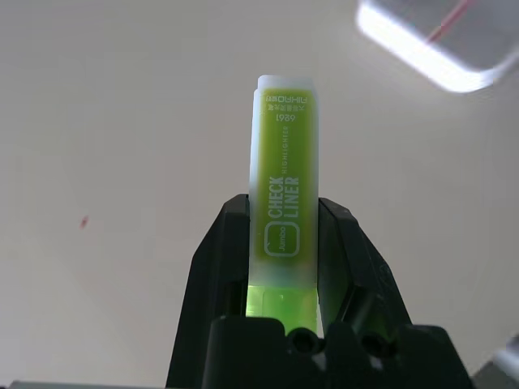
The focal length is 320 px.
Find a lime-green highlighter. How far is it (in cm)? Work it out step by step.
Location: (281, 293)
Opposite edges: (250, 203), (317, 204)
Size in pixels = √((317 − 250)² + (204 − 203)²) = 67 px
Real size ≈ 2.3 cm
Distance from the camera = focal length × real size / size in pixels = 320 × 2.3 / 67 = 11.0 cm
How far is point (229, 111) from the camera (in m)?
0.203
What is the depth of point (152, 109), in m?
0.217
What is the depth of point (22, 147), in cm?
23.9
